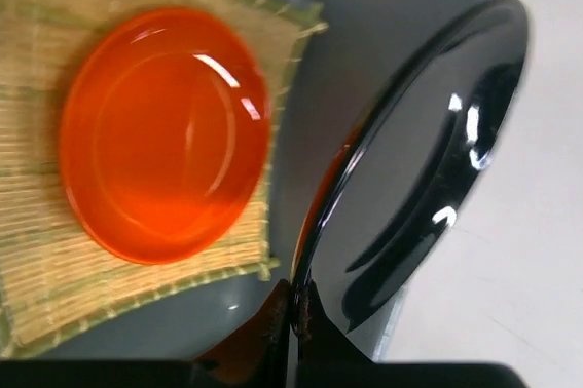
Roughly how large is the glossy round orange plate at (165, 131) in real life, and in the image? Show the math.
Physical size ≈ 14.4 cm
Edge pixels: (164, 9), (164, 262)
Apparent size = 262 − 9 = 253 px
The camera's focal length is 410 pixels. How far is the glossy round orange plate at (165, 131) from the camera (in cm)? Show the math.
Distance from the camera = focal length × physical size / apparent size = 410 × 14.4 / 253 = 23.3 cm
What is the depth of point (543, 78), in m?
0.56
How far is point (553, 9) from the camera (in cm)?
53.4
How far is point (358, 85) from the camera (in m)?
0.30
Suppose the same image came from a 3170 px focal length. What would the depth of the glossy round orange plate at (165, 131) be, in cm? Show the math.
Distance from the camera = focal length × physical size / apparent size = 3170 × 14.4 / 253 = 180.4 cm
